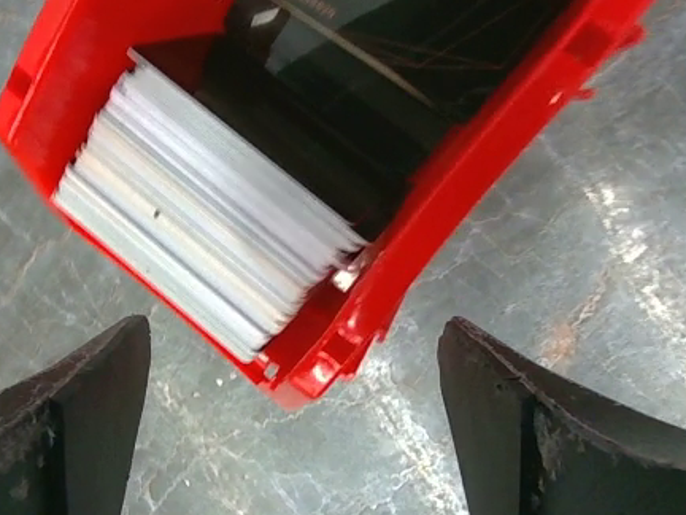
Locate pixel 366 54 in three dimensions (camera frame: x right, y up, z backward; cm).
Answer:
(0.7, 6.6, -20.5)

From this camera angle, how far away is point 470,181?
0.475 feet

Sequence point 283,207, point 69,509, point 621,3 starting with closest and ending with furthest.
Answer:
point 69,509 → point 621,3 → point 283,207

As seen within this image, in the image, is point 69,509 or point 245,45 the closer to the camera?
point 69,509

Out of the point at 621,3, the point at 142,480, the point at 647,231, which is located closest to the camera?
the point at 621,3

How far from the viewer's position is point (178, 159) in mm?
183

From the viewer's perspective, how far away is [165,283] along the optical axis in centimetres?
19.3

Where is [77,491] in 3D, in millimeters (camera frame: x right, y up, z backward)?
(-44, -39, -99)

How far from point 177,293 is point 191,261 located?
0.040ft

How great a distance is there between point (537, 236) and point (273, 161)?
9.8 centimetres

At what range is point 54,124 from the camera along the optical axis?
0.182 metres

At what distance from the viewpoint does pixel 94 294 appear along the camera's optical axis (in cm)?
26.9

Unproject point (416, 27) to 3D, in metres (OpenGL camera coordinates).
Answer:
(0.023, 0.073, -0.199)

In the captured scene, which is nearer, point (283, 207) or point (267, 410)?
point (283, 207)

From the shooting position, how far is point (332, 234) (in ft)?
0.582

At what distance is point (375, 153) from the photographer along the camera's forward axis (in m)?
0.215

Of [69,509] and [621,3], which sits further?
[621,3]

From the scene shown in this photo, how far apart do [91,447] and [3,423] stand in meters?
0.025

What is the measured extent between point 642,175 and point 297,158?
0.112m

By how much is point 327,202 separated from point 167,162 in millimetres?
50

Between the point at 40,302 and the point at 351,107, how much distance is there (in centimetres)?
17.2

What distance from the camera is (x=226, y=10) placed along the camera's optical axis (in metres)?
0.216

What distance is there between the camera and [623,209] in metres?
0.211
